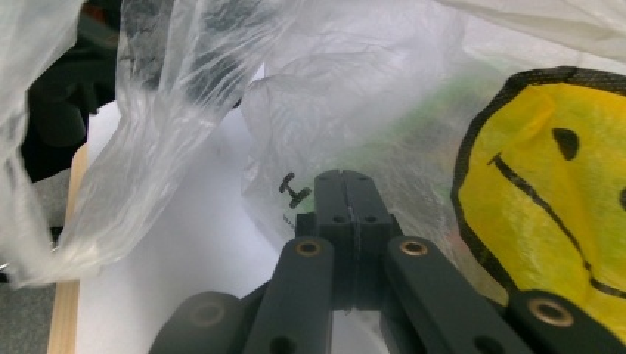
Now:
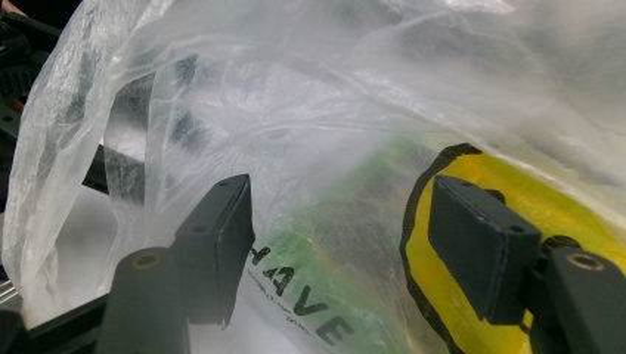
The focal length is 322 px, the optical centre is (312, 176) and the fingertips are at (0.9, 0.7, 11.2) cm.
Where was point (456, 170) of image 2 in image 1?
[523, 104]
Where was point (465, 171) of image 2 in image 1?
[534, 105]
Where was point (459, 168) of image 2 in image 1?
[527, 102]
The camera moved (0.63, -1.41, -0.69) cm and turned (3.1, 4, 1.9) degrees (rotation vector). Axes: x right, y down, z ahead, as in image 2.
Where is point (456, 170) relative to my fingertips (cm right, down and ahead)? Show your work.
Match in image 1: (523, 104)
Lens distortion: small
Without the rotation = (523, 104) rotated by (-3.1, -4, -1.9) degrees = (488, 118)
Shift in y = 118 − 170 = -52 px
Pixels from centre = 118 − 176 = -58 px
Depth = (focal length × move down − pixels from centre × move ahead) ÷ shift = (322 × (-1.41) − (-58) × (-0.69)) ÷ (-52) = (-454.02 − 40.02) ÷ (-52) = -494.04 ÷ (-52) = 9.5 cm
Right of the camera = (x − centre x) × depth ÷ focal length = (456 − 312) × 9.5 ÷ 322 = 4.2 cm
Down from the camera = (y − centre y) × depth ÷ focal length = (170 − 176) × 9.5 ÷ 322 = -0.2 cm
From the fingertips = (right, down, depth) − fingertips = (4.2, -0.2, 9.5) − (0.9, 0.7, 11.2) = (3.3, -0.9, -1.7) cm
If I closed now, would that point be between the fingertips? maybe
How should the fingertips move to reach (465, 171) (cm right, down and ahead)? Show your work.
Match in image 1: (534, 105)
Lens distortion: small
Without the rotation = (534, 105) rotated by (-3.1, -4, -1.9) degrees = (498, 119)
Shift in y = 119 − 171 = -52 px
Pixels from centre = 119 − 176 = -57 px
Depth = (focal length × move down − pixels from centre × move ahead) ÷ shift = (322 × (-1.41) − (-57) × (-0.69)) ÷ (-52) = (-454.02 − 39.33) ÷ (-52) = -493.35 ÷ (-52) = 9.5 cm
Right of the camera = (x − centre x) × depth ÷ focal length = (465 − 312) × 9.5 ÷ 322 = 4.5 cm
Down from the camera = (y − centre y) × depth ÷ focal length = (171 − 176) × 9.5 ÷ 322 = -0.1 cm
From the fingertips = (right, down, depth) − fingertips = (4.5, -0.1, 9.5) − (0.9, 0.7, 11.2) = (3.6, -0.8, -1.7) cm
If I closed now, would that point be between the fingertips? maybe
